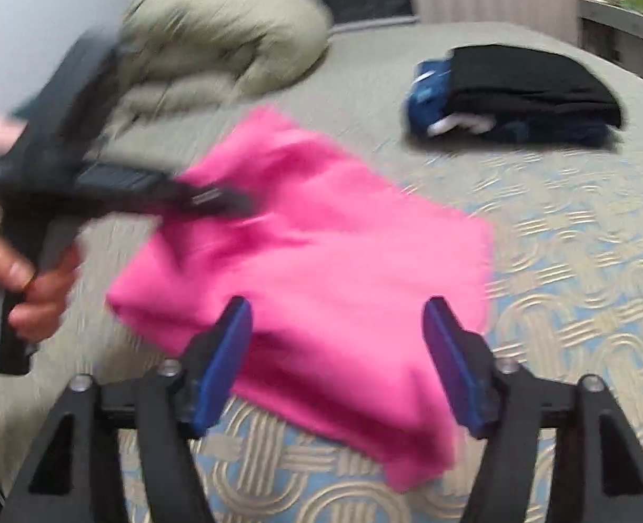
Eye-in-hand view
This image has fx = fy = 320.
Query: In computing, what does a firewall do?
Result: A firewall monitors network traffic and blocks connections that its rules do not allow.
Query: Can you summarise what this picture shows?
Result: Black gripper jaws with blue pads are in front of a pink cloth on a patterned bed, with a hand holding a black device at the left and folded dark clothes and a bundled cover behind.
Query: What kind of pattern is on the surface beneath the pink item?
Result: It has interlaced bands of beige lines that loop and cross over a light blue background.
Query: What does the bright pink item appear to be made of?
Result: It appears to be made of soft fabric.
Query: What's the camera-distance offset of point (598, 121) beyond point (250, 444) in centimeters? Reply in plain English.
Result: Looks like 8.1 centimetres.
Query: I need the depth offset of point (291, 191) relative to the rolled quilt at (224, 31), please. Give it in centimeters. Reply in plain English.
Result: Just about -41.6 centimetres.
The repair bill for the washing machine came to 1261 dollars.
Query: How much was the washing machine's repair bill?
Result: 1261 dollars
